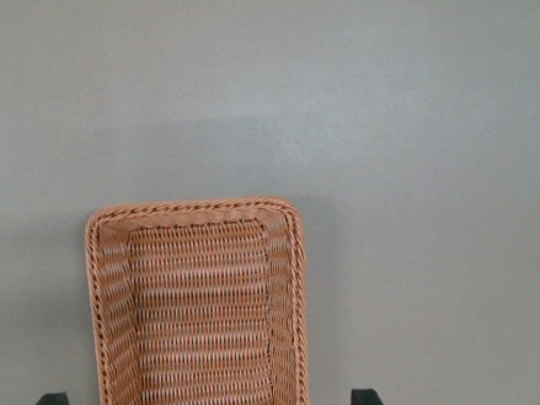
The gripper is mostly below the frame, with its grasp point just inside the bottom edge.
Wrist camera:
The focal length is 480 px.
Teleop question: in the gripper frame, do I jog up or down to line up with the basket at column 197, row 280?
down

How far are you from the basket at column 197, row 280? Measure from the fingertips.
roughly 0.440 m

